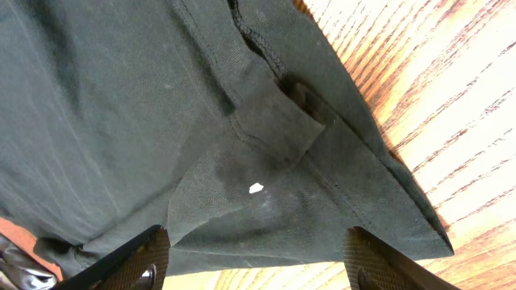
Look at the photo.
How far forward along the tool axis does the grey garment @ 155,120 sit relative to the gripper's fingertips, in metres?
Around 0.081 m forward.
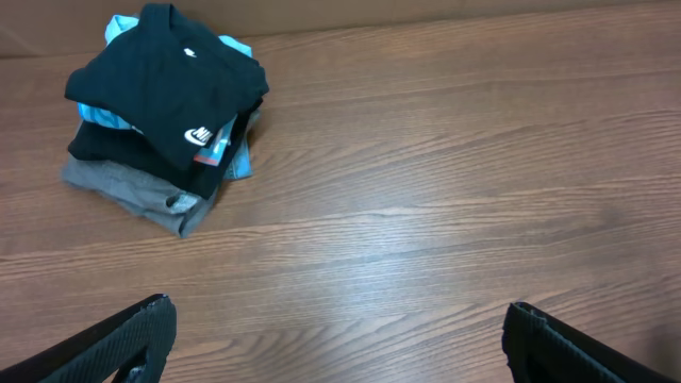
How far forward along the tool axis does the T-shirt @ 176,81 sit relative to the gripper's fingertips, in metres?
Around 0.351 m forward.
